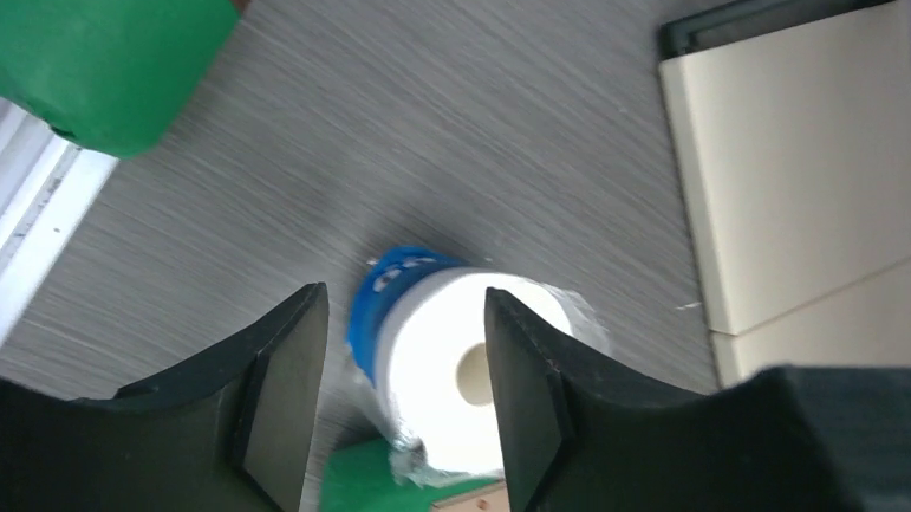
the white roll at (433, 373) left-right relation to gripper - right
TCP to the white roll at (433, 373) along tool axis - 2.8 cm
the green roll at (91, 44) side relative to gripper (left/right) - left
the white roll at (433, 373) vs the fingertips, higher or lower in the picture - lower
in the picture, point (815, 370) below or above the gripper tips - below
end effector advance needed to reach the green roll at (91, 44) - 12.8 cm
